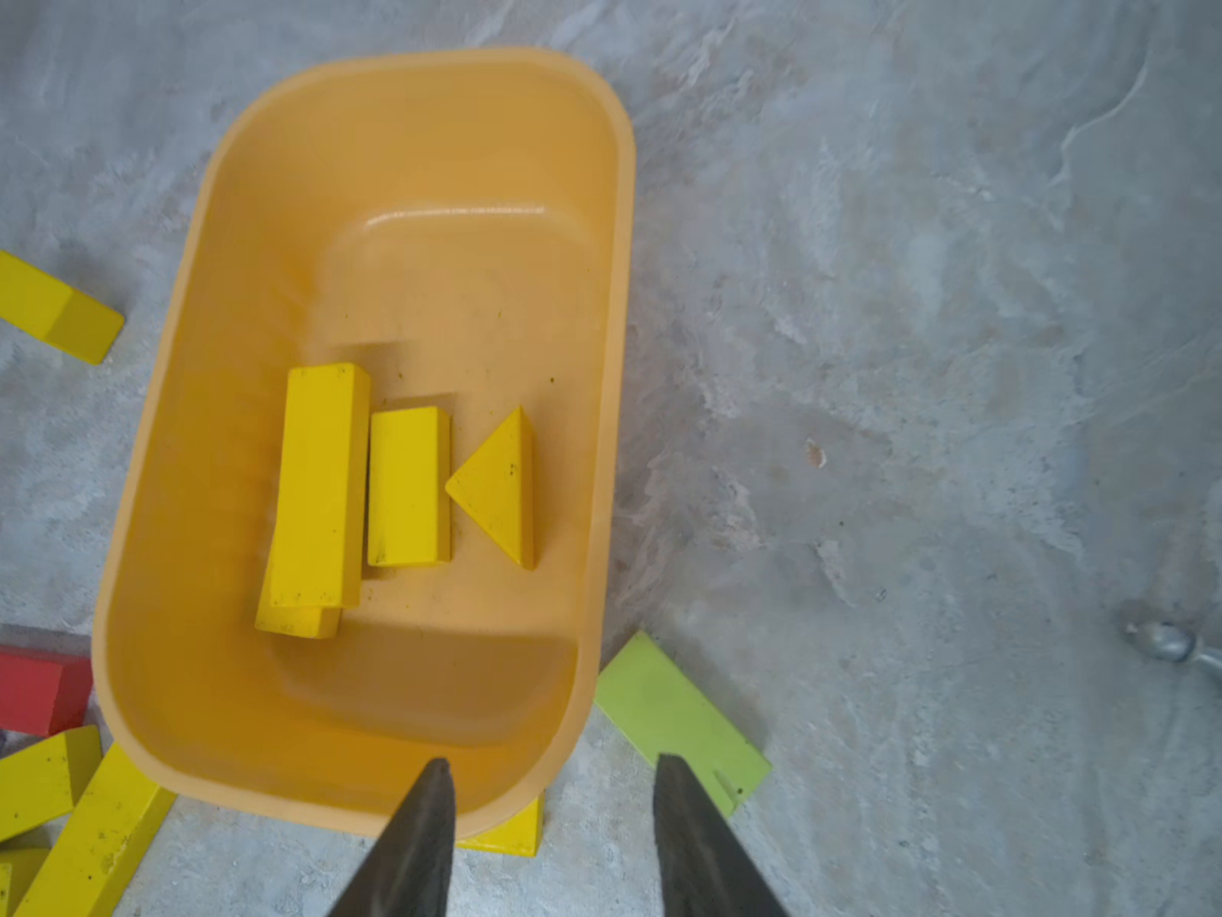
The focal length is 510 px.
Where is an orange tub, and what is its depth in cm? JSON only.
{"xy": [410, 234], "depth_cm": 25.0}
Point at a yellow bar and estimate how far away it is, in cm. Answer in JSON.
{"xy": [410, 434], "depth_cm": 21.3}
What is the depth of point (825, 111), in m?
0.23
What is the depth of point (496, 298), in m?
0.24
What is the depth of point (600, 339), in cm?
22.4
